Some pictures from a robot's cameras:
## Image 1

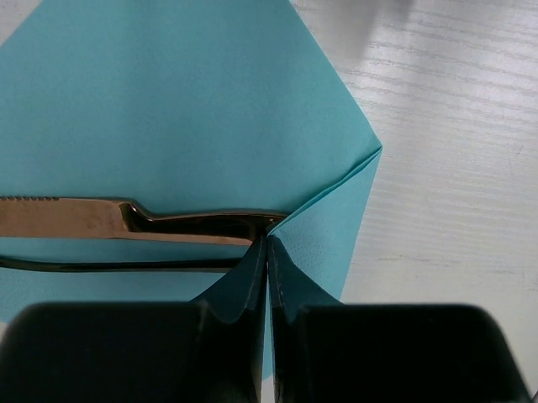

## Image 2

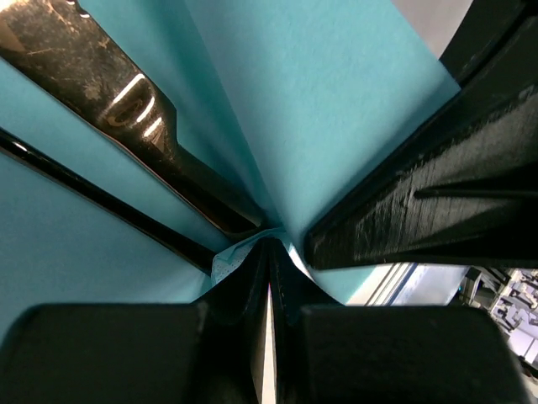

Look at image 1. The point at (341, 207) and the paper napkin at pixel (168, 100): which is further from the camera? That would be the point at (341, 207).
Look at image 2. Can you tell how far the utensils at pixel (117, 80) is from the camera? Depth: 3.5 in.
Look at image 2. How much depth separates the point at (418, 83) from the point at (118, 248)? 1.5 in, approximately.
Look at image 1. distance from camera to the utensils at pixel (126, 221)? 5.6 in.
